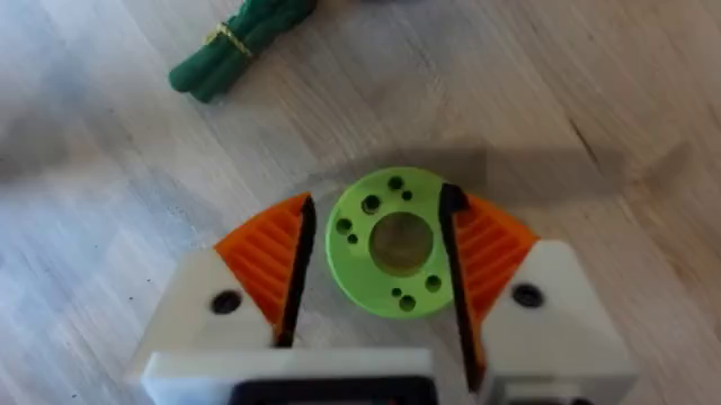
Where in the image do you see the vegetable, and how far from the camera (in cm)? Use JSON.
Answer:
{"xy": [236, 41], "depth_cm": 24.7}

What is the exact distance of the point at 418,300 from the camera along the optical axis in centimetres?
24.6

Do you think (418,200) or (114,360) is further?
(114,360)

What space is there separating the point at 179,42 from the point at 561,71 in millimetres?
248

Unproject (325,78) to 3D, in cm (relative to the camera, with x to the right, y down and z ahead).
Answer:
(-2.6, -7.8, 26.8)

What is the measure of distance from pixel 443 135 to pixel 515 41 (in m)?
0.07

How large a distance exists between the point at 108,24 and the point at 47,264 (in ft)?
0.55

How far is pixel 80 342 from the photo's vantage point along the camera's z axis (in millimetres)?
280

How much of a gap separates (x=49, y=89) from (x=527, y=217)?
0.33 metres

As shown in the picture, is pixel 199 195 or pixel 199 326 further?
pixel 199 195

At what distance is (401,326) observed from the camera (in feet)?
0.88

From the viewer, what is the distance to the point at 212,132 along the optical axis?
0.27m

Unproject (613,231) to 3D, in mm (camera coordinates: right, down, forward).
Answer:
(157, 22, 261)

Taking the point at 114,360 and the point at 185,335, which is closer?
the point at 185,335

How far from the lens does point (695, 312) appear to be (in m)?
0.26

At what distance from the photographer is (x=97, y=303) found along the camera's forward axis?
27.8cm

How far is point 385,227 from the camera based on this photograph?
262mm

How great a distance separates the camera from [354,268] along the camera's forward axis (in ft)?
0.81
